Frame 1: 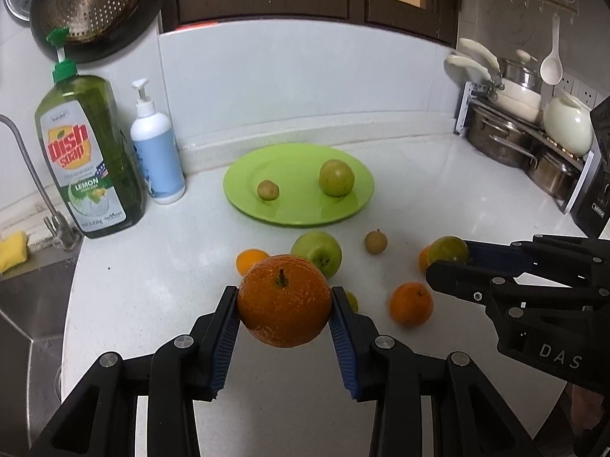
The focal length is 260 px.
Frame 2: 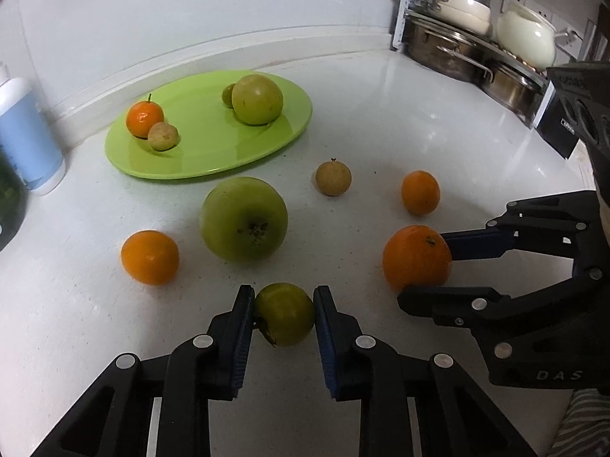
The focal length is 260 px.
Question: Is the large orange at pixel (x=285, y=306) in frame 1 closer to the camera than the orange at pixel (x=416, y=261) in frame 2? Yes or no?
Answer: yes

